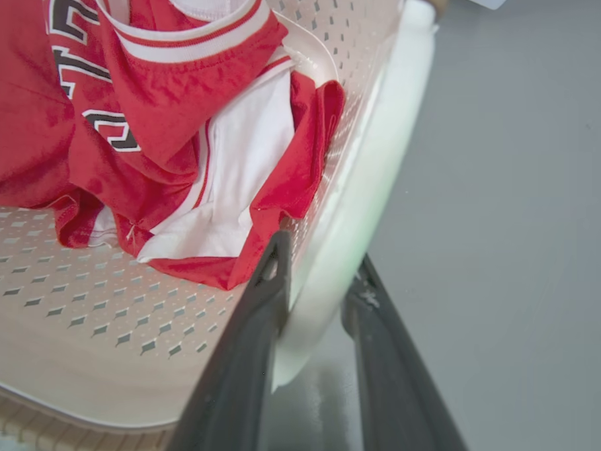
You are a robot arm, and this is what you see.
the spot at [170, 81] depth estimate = 19.2 cm
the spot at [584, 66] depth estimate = 38.3 cm
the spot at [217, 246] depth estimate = 21.7 cm
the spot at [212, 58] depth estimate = 19.3 cm
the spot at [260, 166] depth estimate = 21.7 cm
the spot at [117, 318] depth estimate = 18.8 cm
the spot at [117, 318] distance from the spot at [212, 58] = 16.1 cm
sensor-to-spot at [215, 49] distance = 19.0 cm
